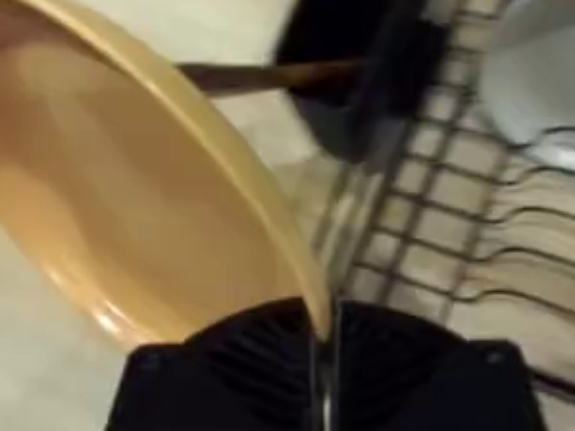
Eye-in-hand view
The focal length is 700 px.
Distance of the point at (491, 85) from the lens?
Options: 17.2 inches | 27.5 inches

17.2 inches

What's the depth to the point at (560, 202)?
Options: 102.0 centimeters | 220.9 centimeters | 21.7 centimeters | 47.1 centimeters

47.1 centimeters

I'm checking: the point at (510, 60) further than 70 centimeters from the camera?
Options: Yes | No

No

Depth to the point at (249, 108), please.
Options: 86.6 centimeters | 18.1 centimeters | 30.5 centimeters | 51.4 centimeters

51.4 centimeters

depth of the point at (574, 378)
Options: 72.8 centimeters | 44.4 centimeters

44.4 centimeters

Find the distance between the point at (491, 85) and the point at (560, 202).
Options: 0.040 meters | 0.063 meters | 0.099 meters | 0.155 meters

0.099 meters

